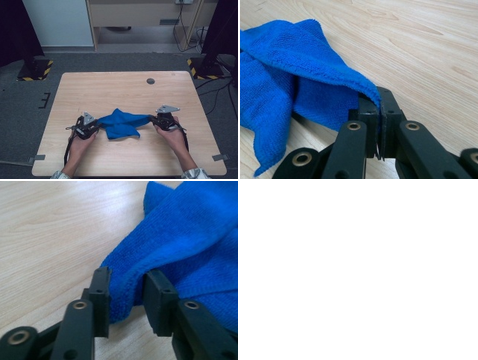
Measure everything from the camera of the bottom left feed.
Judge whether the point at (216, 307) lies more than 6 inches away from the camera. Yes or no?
No
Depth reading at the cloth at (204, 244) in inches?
In camera coordinates, the cloth at (204, 244) has a depth of 3.9 inches.
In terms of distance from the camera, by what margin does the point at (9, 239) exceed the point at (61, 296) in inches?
The depth of the point at (9, 239) exceeds that of the point at (61, 296) by 1.4 inches.
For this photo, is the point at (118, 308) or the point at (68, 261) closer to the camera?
Of the point at (118, 308) and the point at (68, 261), the lower depth value goes to the point at (118, 308).
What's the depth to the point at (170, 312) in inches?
The point at (170, 312) is at a depth of 3.0 inches.
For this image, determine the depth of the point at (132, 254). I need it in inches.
The point at (132, 254) has a depth from the camera of 4.1 inches.
